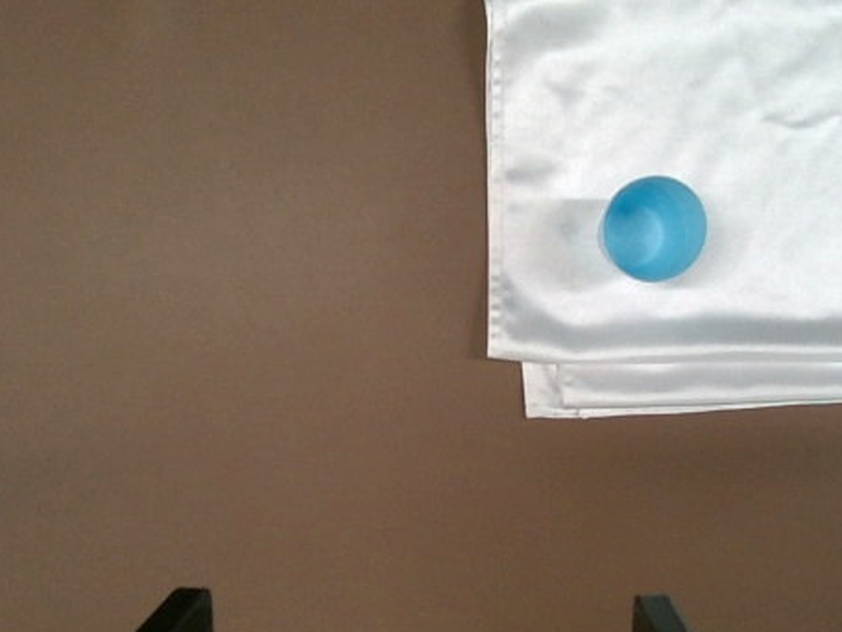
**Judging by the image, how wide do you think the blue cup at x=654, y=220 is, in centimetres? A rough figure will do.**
Approximately 8 centimetres

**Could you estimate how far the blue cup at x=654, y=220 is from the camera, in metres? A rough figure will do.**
Approximately 0.54 metres

